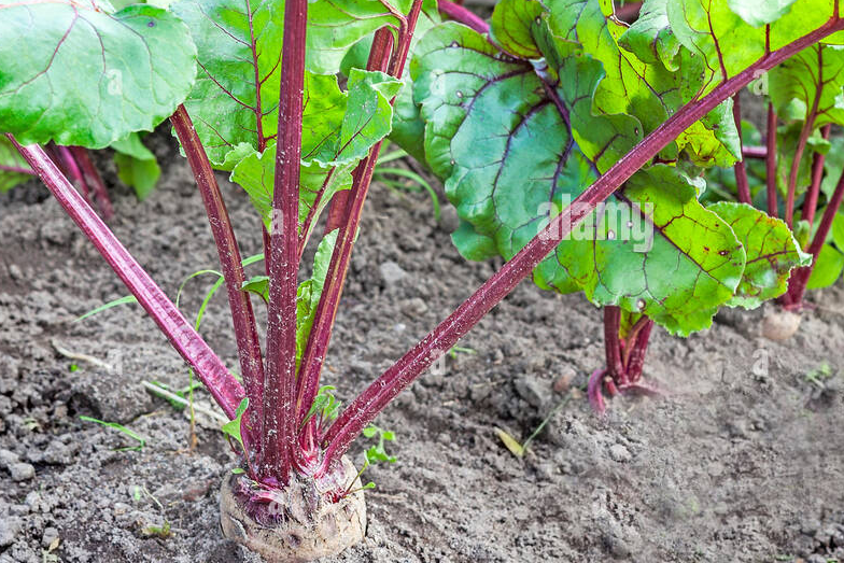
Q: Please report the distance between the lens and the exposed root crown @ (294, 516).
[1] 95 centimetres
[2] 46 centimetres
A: [1]
